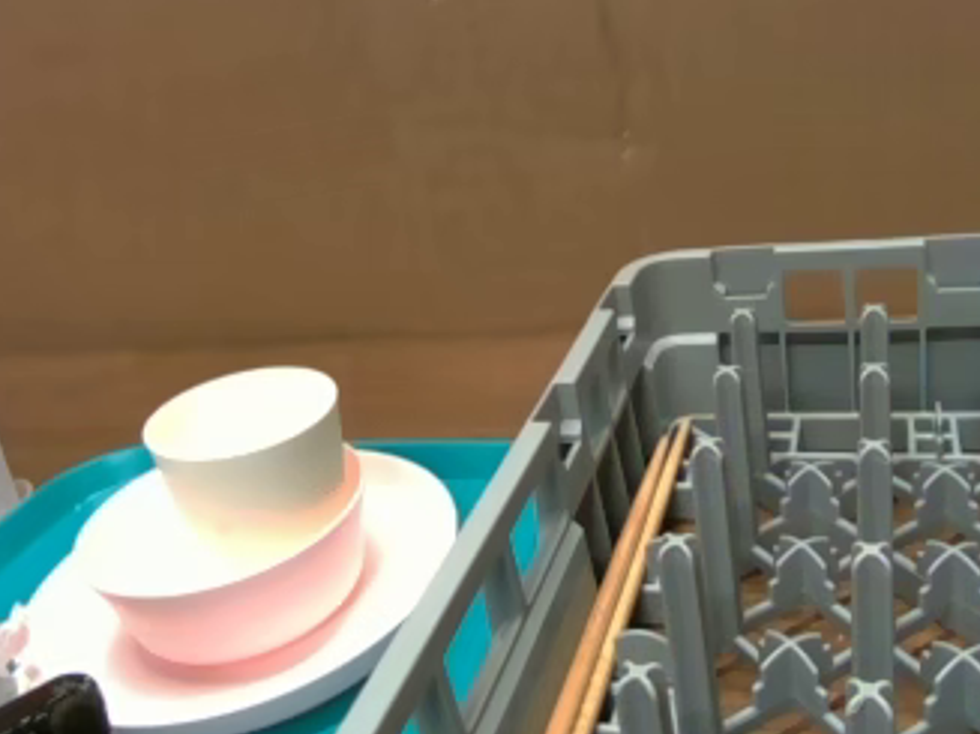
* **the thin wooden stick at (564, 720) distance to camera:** 30 cm
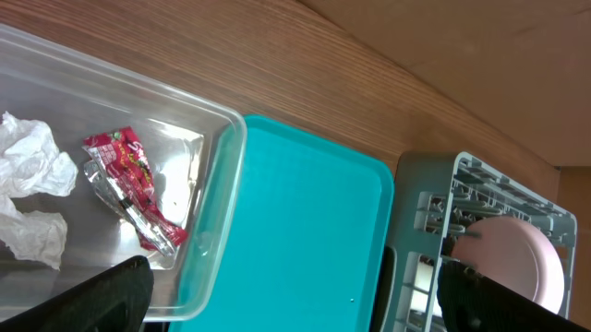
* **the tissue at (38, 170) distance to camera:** 26 cm
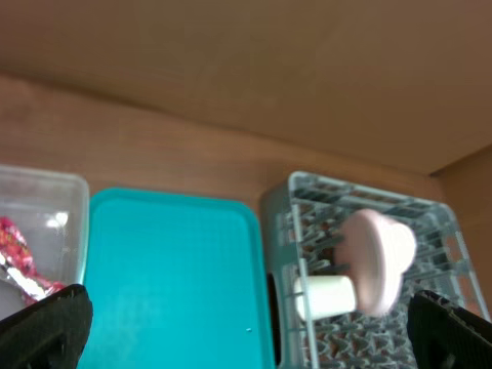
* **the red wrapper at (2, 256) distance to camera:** 40 cm
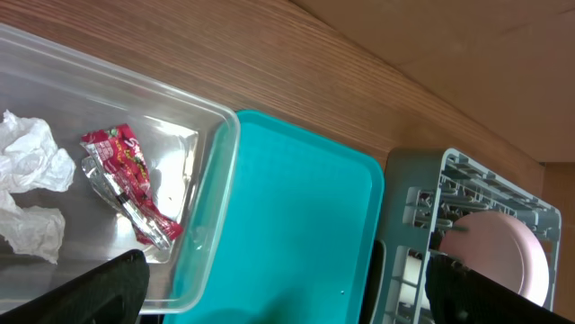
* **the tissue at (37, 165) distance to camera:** 26 cm
